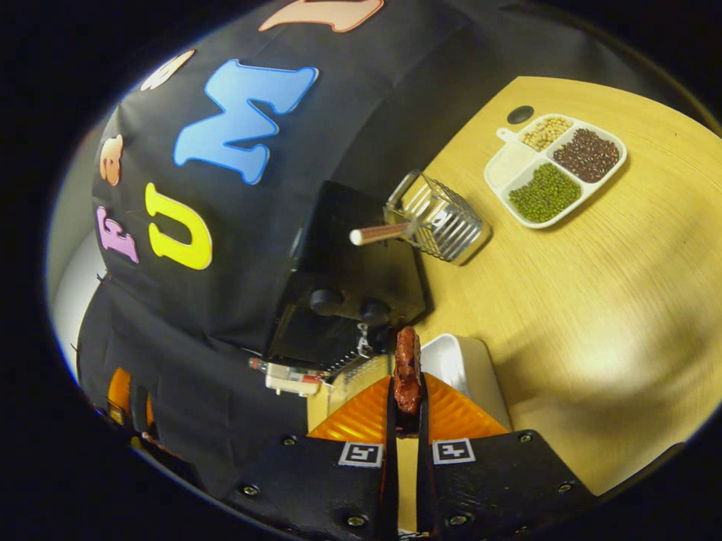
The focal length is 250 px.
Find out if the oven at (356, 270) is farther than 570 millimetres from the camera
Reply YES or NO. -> NO
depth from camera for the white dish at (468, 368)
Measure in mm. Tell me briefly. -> 161 millimetres or so.
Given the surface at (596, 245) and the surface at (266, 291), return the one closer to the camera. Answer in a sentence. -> The surface at (596, 245) is in front.
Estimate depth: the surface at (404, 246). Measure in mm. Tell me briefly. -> About 350 millimetres from the camera.
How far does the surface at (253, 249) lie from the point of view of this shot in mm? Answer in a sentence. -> The camera is 627 millimetres from the surface at (253, 249).
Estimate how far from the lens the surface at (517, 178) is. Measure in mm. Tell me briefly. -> Approximately 196 millimetres.
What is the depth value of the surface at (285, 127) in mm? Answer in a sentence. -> It's roughly 416 millimetres from the lens.
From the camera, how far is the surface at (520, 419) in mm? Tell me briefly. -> Looks like 126 millimetres.
